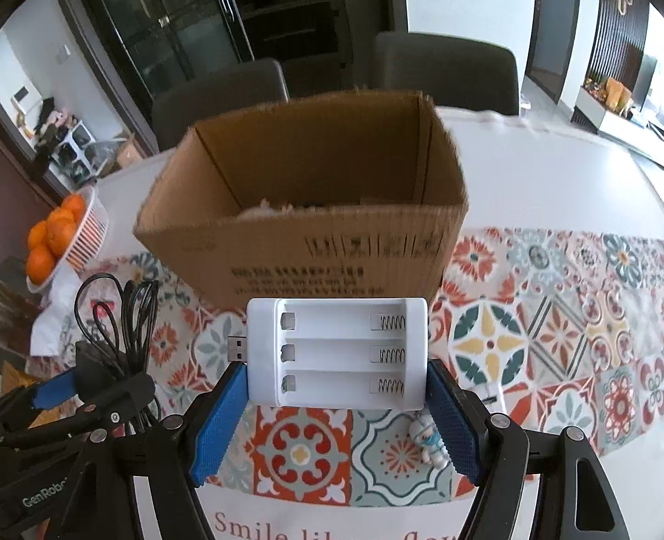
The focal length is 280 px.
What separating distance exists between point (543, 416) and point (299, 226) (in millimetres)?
280

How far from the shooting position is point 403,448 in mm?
207

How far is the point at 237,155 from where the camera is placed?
281mm

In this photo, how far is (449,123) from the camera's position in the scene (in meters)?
0.425

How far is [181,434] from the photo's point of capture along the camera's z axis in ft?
0.218

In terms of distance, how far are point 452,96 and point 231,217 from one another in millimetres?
587

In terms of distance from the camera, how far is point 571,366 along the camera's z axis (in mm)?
206

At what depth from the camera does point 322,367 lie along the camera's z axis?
0.365 feet

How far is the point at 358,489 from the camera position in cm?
19.4

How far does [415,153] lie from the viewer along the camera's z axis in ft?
0.877

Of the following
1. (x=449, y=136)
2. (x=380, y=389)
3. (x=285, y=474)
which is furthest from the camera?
(x=285, y=474)

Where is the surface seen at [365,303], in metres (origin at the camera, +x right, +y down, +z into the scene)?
(0.014, 0.013, 0.113)

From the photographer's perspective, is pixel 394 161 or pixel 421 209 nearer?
pixel 421 209

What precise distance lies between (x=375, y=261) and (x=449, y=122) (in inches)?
15.56

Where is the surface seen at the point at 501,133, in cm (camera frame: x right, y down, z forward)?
(30.1, -25.0, 39.9)

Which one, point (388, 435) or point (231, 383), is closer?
point (231, 383)

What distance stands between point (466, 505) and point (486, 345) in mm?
159
